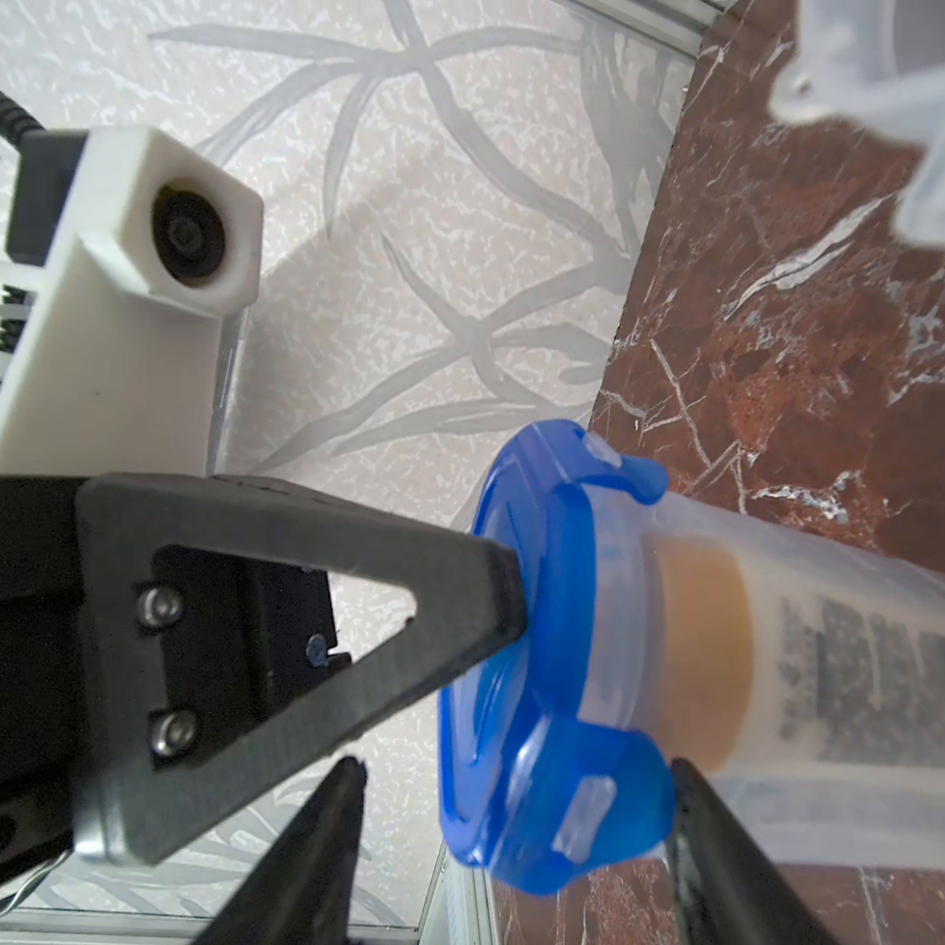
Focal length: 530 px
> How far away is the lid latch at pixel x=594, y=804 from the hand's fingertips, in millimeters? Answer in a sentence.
The separation between the fingertips and the lid latch at pixel x=594, y=804 measures 17 mm.
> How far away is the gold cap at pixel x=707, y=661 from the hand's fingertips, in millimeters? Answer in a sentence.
The separation between the fingertips and the gold cap at pixel x=707, y=661 measures 40 mm.
